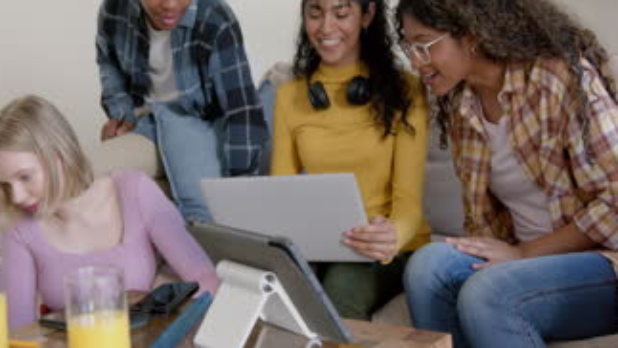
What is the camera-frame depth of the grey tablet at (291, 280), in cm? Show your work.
Edges: (188, 223), (351, 339)
True span across the view: about 26.4 cm
Span in the image = sqrt((351 - 188)^2 + (339 - 223)^2) = 200 px
Focal length: about 830 px
Distance = focal length * true span / span in the image = 830 * 26.4 / 200 = 109.6 cm
